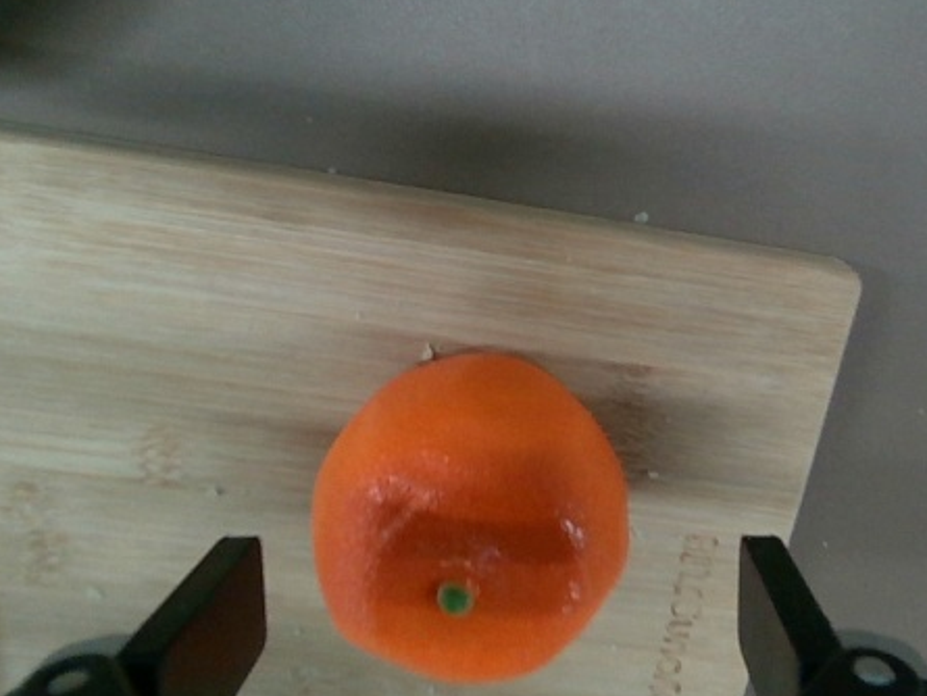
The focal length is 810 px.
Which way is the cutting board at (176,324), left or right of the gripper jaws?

left

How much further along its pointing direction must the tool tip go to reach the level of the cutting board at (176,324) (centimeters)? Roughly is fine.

~5 centimeters

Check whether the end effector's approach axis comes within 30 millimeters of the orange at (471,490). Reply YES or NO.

YES

